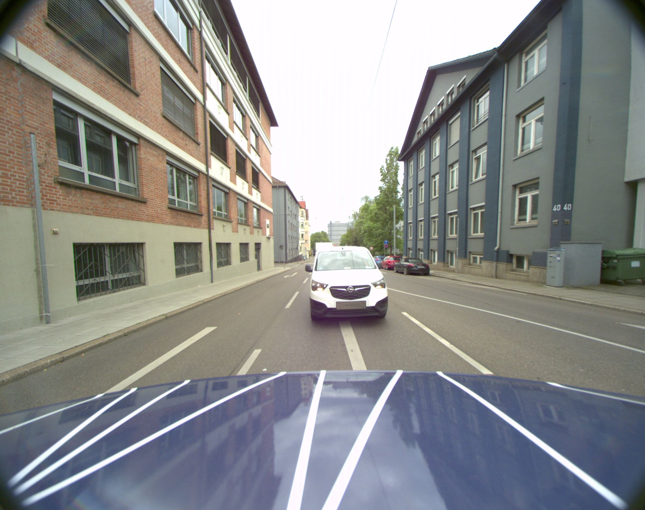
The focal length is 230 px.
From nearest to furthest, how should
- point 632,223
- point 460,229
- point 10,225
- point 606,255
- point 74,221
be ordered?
point 10,225, point 74,221, point 606,255, point 632,223, point 460,229

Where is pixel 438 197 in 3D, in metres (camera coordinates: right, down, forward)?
(10.39, -5.45, 20.58)

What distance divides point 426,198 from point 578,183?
1319 centimetres

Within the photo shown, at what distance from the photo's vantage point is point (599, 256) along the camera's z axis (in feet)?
30.5

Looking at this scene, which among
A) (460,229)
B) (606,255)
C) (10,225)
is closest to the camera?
(10,225)

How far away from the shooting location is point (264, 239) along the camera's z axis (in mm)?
24714

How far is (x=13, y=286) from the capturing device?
4.71 metres

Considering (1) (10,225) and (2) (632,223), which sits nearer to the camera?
(1) (10,225)

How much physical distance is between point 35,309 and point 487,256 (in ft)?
63.2

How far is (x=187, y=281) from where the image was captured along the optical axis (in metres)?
10.7

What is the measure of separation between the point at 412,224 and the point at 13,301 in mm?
28655

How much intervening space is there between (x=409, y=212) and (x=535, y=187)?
14857 mm

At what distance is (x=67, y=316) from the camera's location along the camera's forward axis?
5.70 meters

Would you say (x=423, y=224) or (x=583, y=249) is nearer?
(x=583, y=249)

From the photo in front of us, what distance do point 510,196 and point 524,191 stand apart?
4.96ft

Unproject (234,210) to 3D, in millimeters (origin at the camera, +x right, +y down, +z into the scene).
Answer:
(-6521, -3447, 16441)

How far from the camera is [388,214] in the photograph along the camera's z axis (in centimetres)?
3951

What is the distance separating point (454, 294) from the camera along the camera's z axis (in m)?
9.31

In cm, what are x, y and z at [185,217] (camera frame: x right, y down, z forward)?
(-650, -189, 1064)

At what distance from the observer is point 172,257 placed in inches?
382

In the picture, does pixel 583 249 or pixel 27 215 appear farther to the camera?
pixel 583 249

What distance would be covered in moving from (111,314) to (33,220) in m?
2.96

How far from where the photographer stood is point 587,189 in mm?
9821
